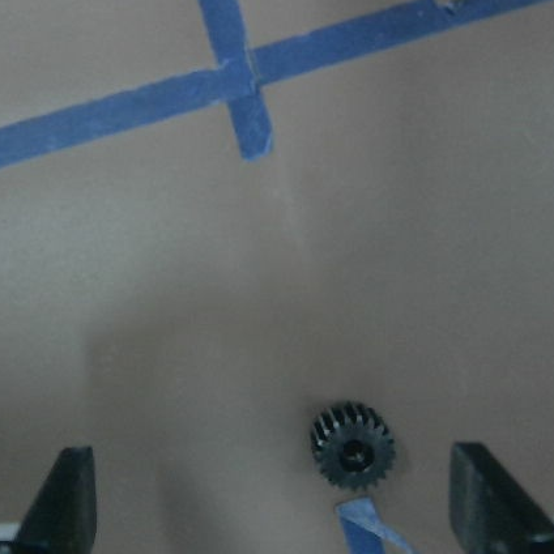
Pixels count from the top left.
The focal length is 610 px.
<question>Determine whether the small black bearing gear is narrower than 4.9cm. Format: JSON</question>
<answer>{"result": true}</answer>
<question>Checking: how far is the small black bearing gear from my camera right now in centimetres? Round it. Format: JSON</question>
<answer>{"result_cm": 17}</answer>
